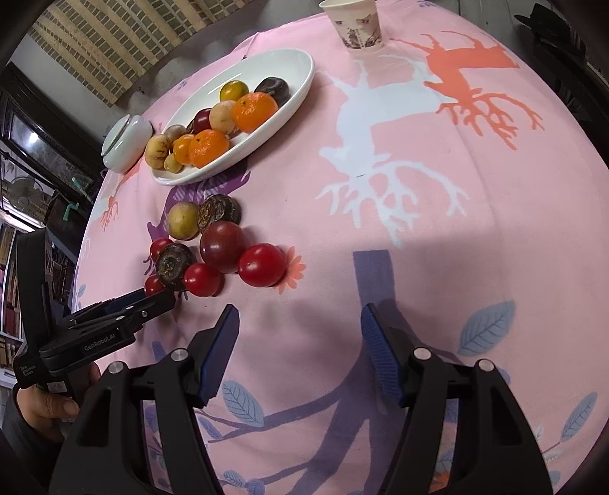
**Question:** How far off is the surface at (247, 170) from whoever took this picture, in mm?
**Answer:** 218 mm

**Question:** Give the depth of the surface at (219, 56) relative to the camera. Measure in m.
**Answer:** 0.707 m

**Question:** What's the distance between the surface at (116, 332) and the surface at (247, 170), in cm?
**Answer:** 18.6 cm

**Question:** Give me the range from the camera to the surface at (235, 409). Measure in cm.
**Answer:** 14.5 cm

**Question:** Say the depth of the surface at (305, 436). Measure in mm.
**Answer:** 121 mm

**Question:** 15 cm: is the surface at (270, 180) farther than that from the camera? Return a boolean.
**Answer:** true

